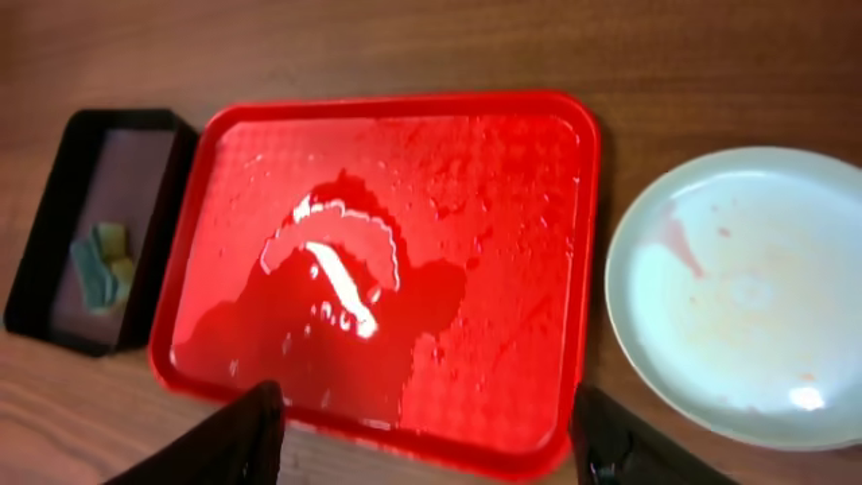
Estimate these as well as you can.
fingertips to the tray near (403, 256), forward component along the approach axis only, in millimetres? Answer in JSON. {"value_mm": 268}
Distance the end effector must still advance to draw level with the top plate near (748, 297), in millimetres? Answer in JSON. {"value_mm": 175}
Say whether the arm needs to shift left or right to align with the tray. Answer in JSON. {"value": "left"}
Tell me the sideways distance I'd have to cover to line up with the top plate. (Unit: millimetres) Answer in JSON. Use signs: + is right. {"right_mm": 211}
